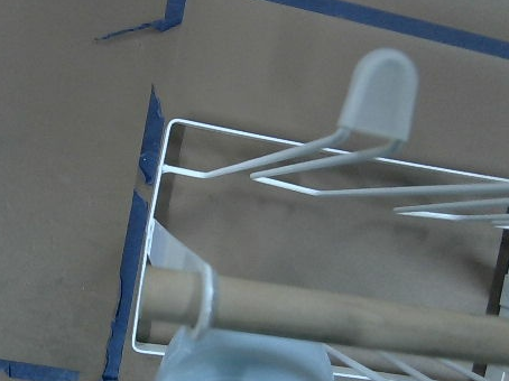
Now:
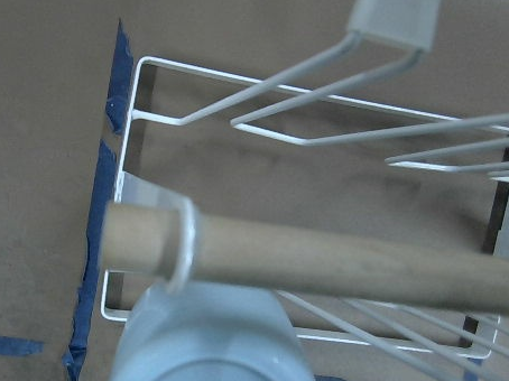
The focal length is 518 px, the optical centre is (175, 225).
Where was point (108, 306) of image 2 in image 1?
[138, 340]
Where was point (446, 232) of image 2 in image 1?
[454, 276]
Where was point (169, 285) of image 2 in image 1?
[194, 331]
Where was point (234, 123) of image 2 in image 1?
[254, 177]
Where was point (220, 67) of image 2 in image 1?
[241, 126]
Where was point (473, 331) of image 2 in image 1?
[483, 370]
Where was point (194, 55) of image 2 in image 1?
[218, 115]
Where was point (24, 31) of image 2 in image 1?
[69, 97]
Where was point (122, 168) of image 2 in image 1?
[153, 216]
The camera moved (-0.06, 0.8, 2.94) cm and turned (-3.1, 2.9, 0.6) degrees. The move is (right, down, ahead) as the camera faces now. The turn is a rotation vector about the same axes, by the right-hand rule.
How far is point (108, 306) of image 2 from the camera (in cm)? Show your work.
Match in image 1: (138, 340)
Lens distortion: small
With the camera's turn undone = (138, 340) rotated by (3.1, -2.9, -0.6) degrees = (113, 312)
Disparity in y = 312 - 306 = 6 px, too small to triangulate
Depth: about 27.6 cm
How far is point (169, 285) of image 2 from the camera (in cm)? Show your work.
Match in image 1: (194, 331)
Lens distortion: small
With the camera's turn undone = (194, 331) rotated by (3.1, -2.9, -0.6) degrees = (169, 302)
Disparity in y = 302 - 285 = 17 px
Pixels from centre = 302 - 225 = 77 px
Depth = (focal length * move down - pixels from centre * move ahead) / disparity = (518 * 0.8 - 77 * 2.94) / 17 = (414.4 - 226.38) / 17 = 188.02 / 17 = 11.1 cm
